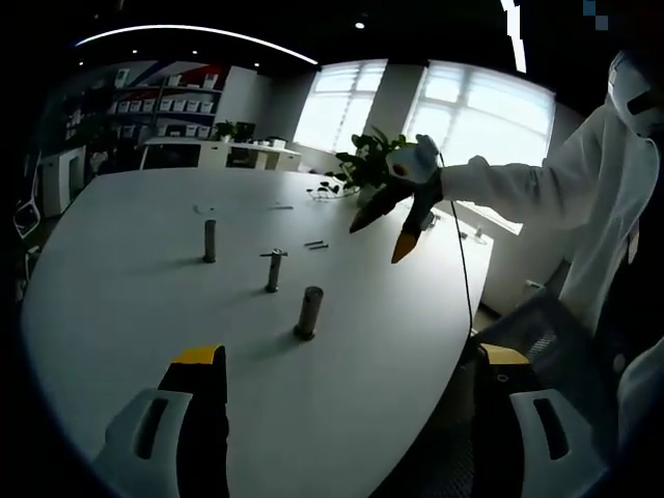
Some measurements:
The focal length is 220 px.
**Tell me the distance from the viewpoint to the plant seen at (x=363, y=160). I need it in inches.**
33 inches.

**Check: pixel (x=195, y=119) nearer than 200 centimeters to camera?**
No.

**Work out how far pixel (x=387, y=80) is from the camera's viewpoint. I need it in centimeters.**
247 centimeters.

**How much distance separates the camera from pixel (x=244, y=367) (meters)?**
0.18 meters.

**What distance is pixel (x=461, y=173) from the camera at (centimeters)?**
31 centimeters.

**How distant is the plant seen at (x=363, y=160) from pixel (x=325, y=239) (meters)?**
0.50 meters.

